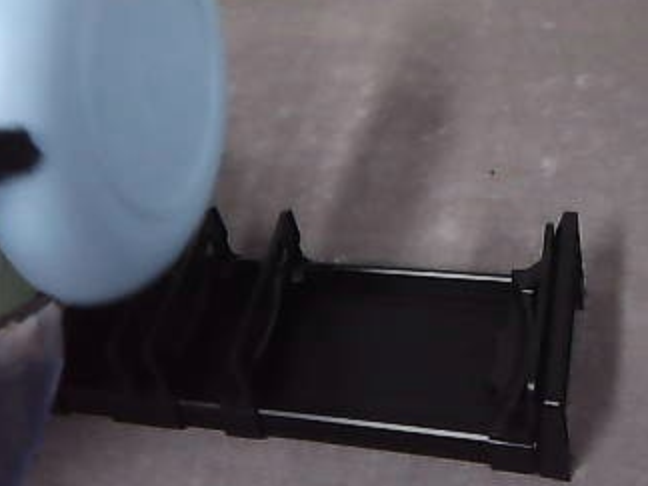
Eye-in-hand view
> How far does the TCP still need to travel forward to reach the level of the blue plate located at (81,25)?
242 millimetres.
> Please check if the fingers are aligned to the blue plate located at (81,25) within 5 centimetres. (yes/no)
No.
